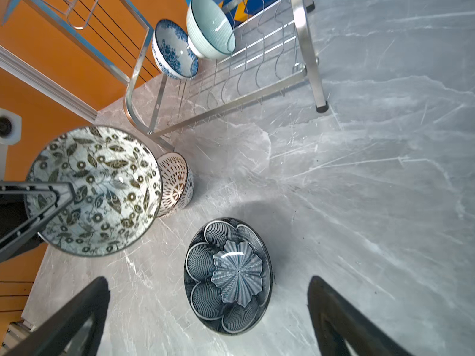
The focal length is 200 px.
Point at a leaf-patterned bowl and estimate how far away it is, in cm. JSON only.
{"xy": [96, 157], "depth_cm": 21.7}
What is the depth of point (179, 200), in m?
0.316
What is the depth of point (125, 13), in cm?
54.8
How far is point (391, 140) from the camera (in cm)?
23.8
